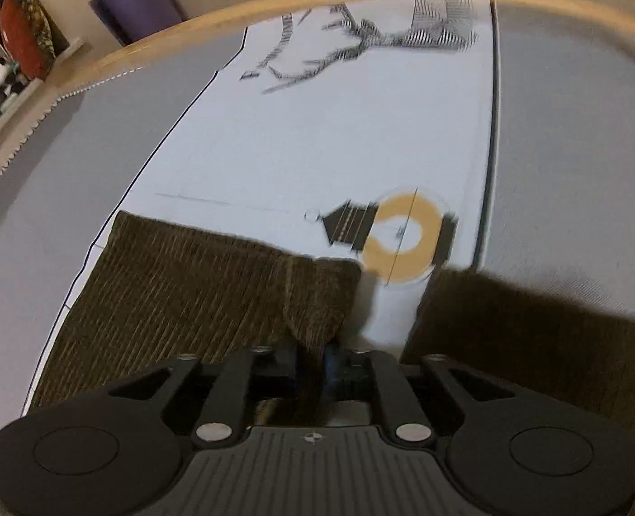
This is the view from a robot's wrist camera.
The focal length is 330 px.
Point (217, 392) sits 7.1 cm from the camera.
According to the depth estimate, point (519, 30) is 23.1 cm from the camera.
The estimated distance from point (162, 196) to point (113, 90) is 48.7 cm.
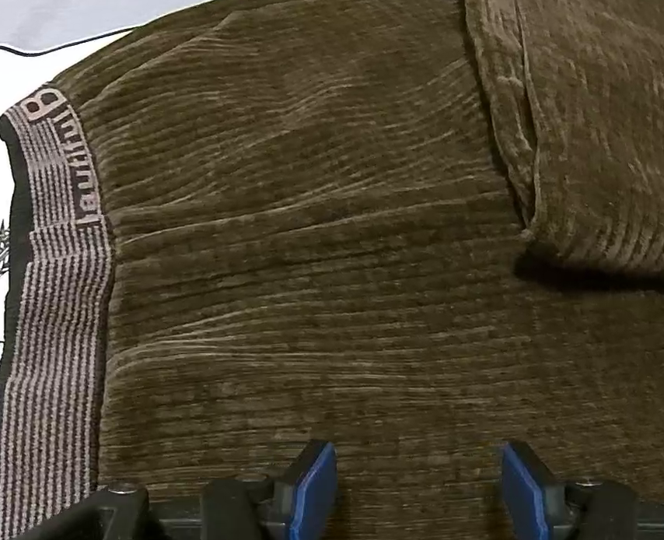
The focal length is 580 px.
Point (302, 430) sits 19.6 cm from the camera.
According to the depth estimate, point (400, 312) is 21.8 cm from the camera.
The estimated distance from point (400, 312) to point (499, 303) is 3.8 cm.
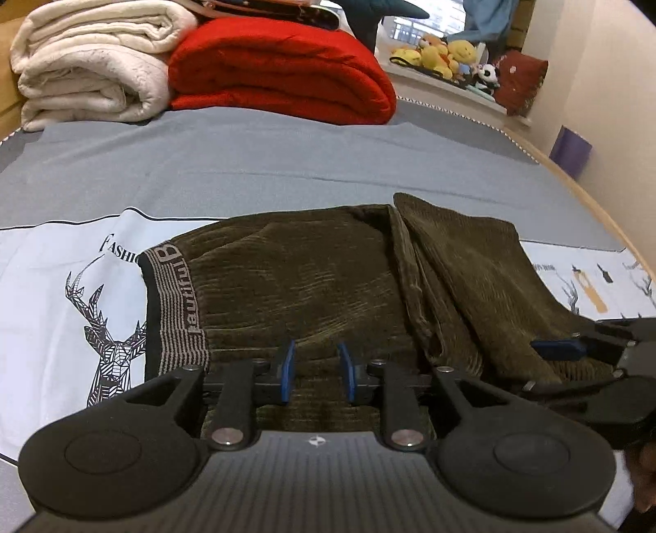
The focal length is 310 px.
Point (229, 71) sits 56.8 cm from the camera.
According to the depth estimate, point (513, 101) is 113.3 cm from the camera.
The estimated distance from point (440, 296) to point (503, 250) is 19.0 cm.
